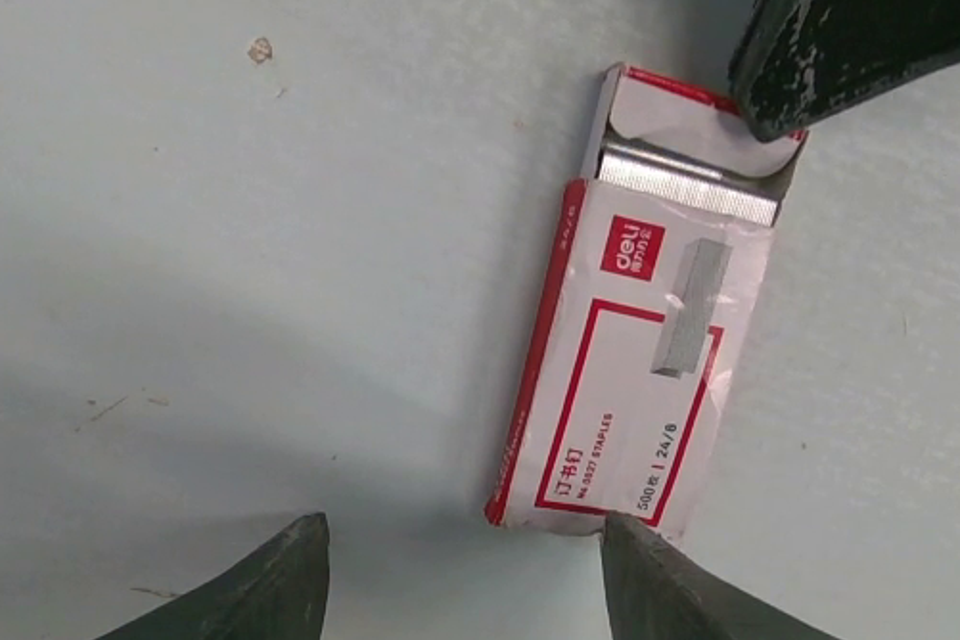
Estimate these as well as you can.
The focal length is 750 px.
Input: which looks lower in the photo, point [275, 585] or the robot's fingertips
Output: point [275, 585]
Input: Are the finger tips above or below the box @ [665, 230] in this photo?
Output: below
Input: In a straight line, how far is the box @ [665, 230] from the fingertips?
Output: around 6.7 cm
